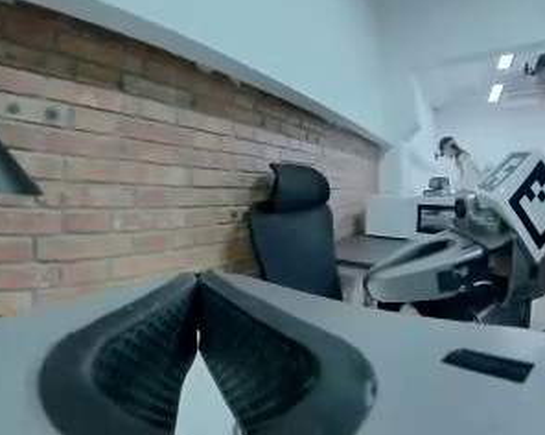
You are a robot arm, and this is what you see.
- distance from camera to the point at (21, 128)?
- 396 mm
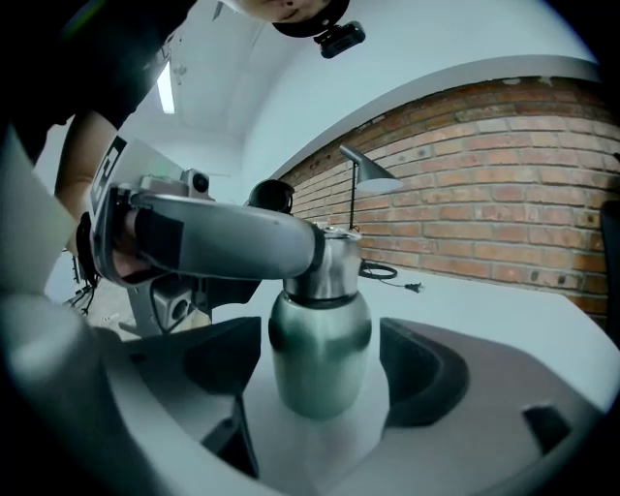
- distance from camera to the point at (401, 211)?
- 535 mm
